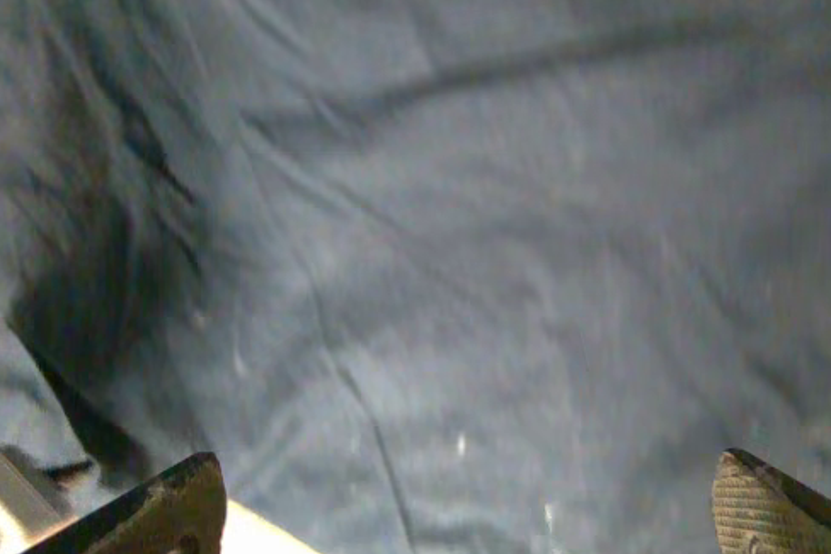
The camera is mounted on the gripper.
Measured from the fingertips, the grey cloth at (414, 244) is 14.1 centimeters away.
